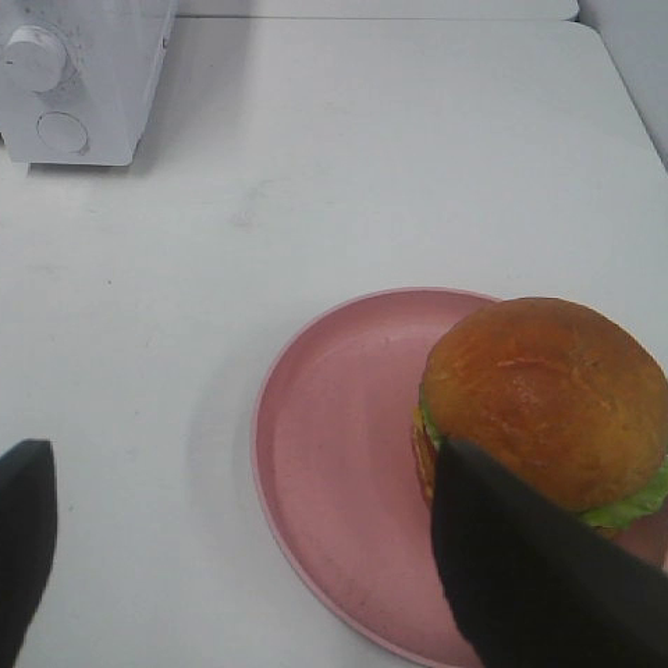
What lateral offset separates the pink plate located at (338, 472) from the gripper's fingertips? Measure in inches. Reply in plain English.
=> That's 2 inches to the right.
Say whether the burger is left of the gripper. (yes/no)
=> No.
Still short of the pink plate after the jaws advance 20 inches straight ahead? (yes/no)
=> No.
